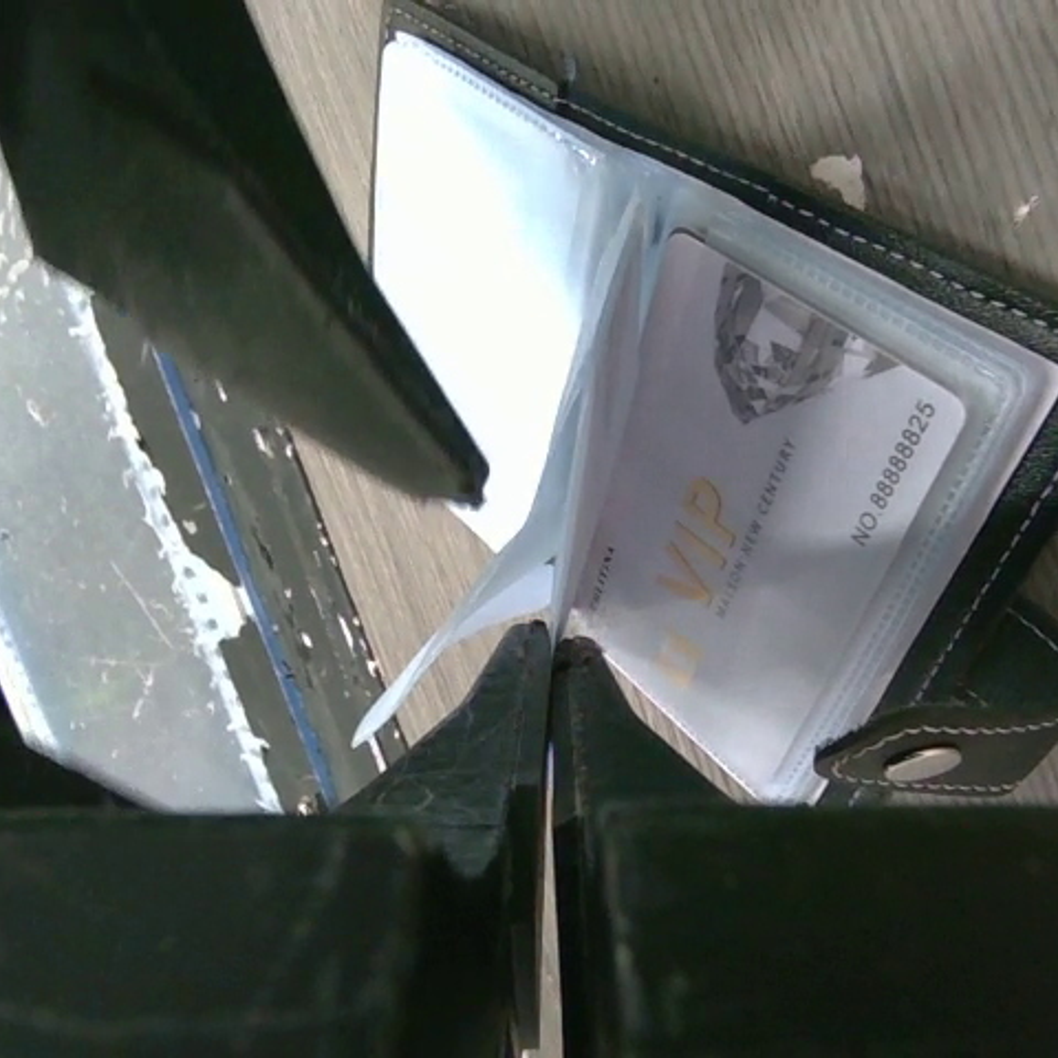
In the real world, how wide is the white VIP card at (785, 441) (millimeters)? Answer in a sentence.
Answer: The real width of the white VIP card at (785, 441) is roughly 48 millimeters.
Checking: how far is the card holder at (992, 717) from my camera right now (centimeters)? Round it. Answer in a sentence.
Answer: The card holder at (992, 717) has a depth from the camera of 12 centimeters.
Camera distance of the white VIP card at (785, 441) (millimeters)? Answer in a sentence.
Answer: The white VIP card at (785, 441) sits 142 millimeters from the camera.
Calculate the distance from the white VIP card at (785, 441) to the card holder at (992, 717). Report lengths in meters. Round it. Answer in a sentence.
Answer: Measured in 3D, the distance from the white VIP card at (785, 441) to the card holder at (992, 717) is 0.05 meters.
